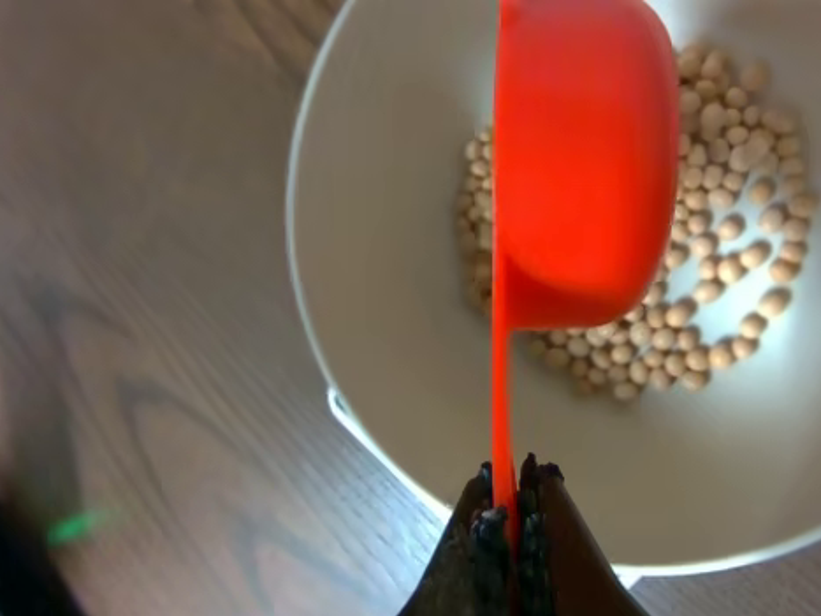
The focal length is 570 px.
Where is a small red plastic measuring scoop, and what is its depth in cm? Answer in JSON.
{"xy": [586, 76], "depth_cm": 8.9}
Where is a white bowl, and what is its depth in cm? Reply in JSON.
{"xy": [723, 474], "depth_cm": 14.5}
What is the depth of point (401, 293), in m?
0.181
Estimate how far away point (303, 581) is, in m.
0.300
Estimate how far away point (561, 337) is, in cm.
19.1
